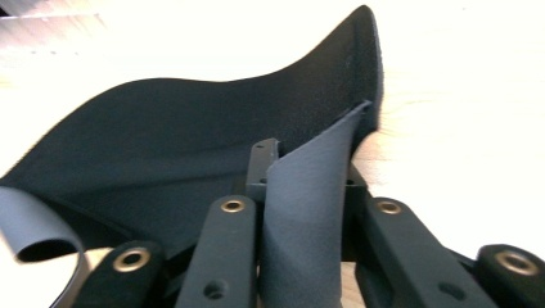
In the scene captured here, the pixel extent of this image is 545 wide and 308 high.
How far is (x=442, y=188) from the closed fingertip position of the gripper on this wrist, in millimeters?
71

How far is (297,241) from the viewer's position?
0.212ft

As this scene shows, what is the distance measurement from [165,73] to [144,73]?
2.3 cm

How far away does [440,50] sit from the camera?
0.568 ft

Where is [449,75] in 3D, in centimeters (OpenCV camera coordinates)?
(10.3, -4.6, 16.1)

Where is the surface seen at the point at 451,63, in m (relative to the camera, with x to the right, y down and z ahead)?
(0.107, -0.054, 0.165)

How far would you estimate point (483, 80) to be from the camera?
0.153 metres

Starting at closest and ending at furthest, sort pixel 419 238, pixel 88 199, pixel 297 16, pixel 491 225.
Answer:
1. pixel 419 238
2. pixel 491 225
3. pixel 88 199
4. pixel 297 16

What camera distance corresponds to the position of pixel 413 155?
0.454 feet

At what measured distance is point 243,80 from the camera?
0.204 m

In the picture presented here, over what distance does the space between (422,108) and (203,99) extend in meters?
0.141

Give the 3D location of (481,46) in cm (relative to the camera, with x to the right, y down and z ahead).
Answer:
(12.6, -6.4, 16.7)

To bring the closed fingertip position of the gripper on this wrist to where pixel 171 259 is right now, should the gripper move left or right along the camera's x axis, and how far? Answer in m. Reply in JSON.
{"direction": "left", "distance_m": 0.032}

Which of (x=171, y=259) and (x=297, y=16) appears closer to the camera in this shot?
(x=171, y=259)

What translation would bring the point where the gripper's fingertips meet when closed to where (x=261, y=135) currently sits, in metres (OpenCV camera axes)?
(-0.015, -0.018, 0.060)

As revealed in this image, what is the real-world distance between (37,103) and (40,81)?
41 millimetres

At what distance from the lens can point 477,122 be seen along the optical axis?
140mm

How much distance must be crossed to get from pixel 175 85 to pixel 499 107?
0.679ft

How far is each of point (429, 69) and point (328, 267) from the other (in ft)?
0.499

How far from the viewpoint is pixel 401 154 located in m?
0.141

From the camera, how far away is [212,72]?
0.727 ft

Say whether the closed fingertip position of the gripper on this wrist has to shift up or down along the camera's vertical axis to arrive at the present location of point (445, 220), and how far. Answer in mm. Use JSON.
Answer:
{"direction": "down", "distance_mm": 22}

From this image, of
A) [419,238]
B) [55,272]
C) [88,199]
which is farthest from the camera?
[88,199]

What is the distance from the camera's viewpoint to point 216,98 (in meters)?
0.199

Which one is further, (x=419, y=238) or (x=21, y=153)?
(x=21, y=153)

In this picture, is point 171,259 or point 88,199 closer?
point 171,259

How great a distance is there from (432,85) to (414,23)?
62 mm
